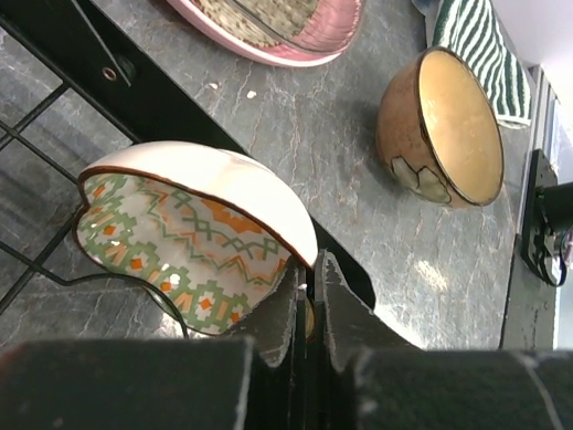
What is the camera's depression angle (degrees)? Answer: 49 deg
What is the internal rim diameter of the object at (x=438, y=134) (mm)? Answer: 124 millimeters
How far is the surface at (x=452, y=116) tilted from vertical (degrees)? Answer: 43 deg
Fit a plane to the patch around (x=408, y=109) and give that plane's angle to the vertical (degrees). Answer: 6 deg
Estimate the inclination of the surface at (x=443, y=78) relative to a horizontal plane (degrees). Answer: 47 deg
